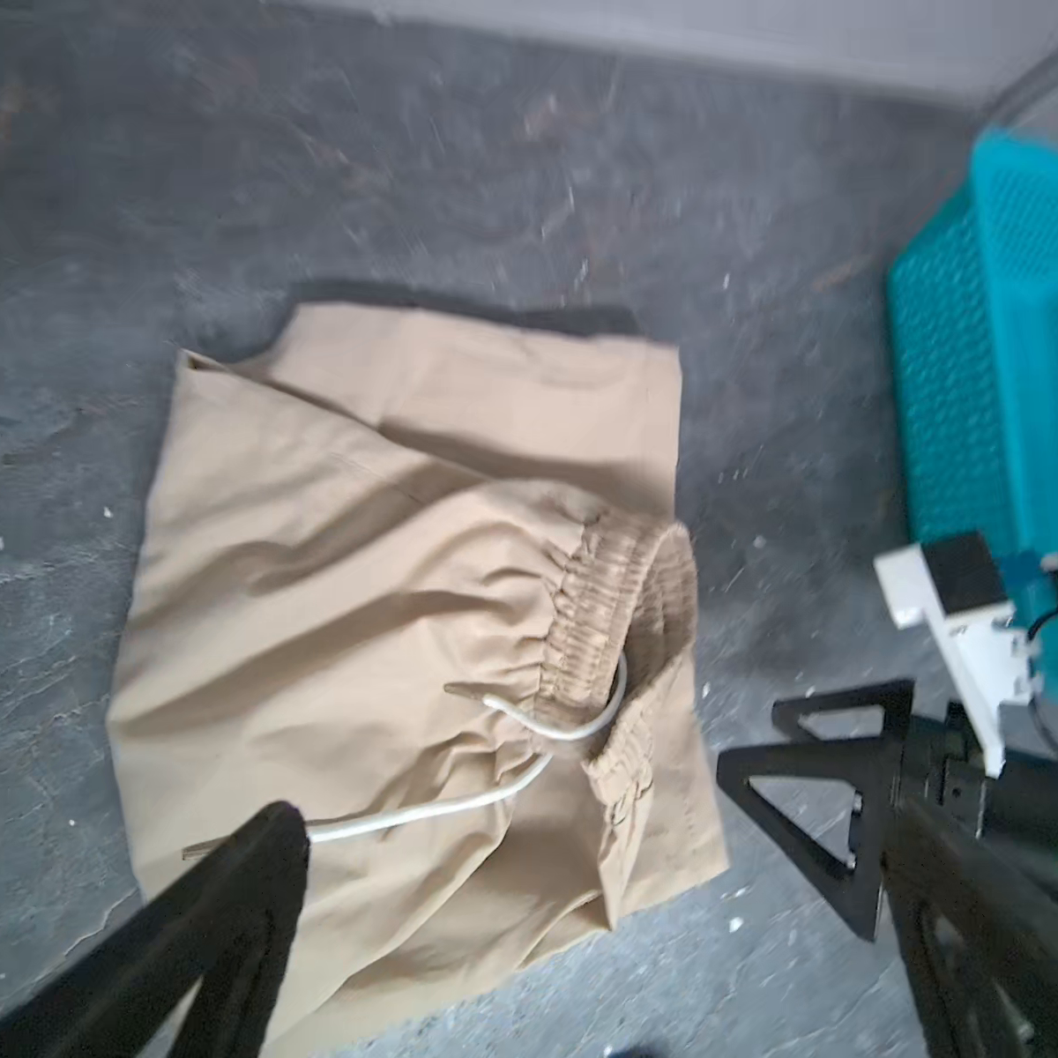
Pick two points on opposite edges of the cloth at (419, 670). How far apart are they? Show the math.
Actual size ≈ 27.0 cm
Endpoints: (112, 700), (692, 644)
Size in the image = sqrt((692 - 112)^2 + (700 - 644)^2) = 583 px
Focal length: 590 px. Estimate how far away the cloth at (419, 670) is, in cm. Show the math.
Distance from the camera = focal length * actual size / size in the image = 590 * 27.0 / 583 = 27.3 cm
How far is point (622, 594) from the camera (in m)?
0.30
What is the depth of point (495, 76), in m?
0.37
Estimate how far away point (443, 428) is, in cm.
32.6
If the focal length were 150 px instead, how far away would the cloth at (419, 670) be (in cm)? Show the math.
Distance from the camera = focal length * actual size / size in the image = 150 * 27.0 / 583 = 6.9 cm
